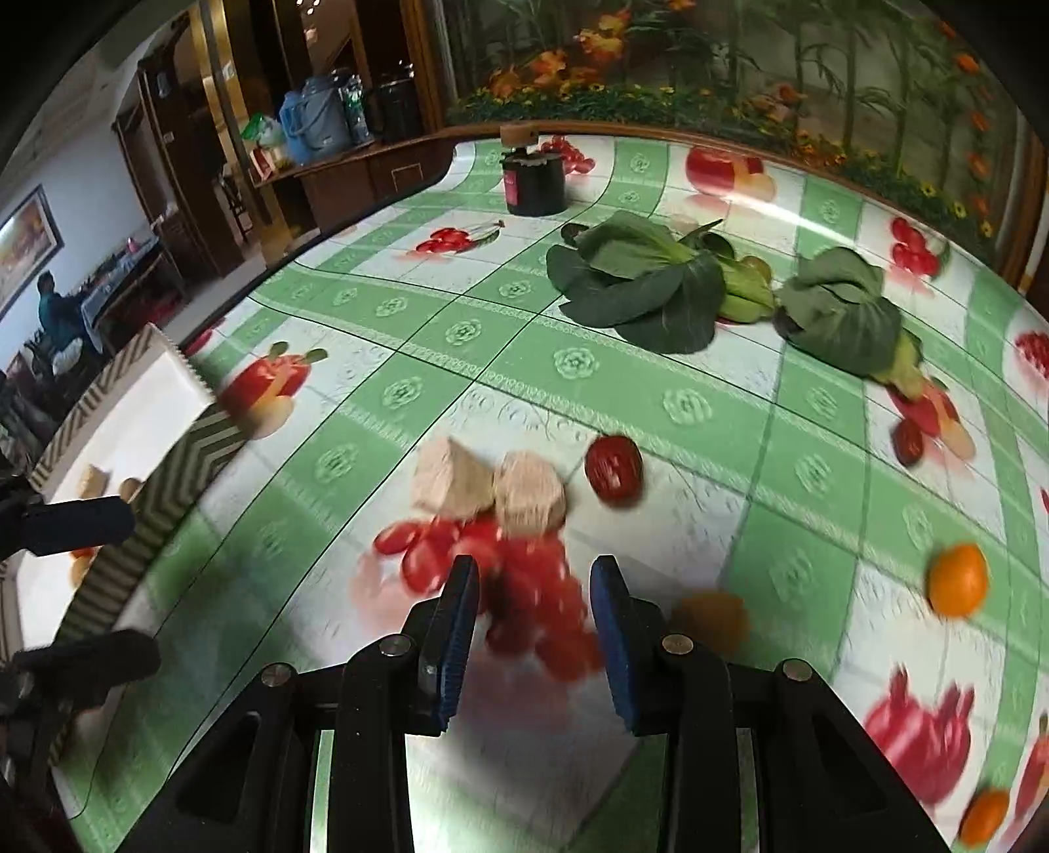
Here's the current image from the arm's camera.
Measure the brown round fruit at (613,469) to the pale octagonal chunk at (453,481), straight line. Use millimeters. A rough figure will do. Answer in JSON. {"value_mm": 55}
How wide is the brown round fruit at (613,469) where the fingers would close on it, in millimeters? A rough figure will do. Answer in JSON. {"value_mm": 21}
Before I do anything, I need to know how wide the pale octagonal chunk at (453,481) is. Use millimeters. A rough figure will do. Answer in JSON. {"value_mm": 28}
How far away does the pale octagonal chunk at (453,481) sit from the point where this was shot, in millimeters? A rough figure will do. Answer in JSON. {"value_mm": 132}
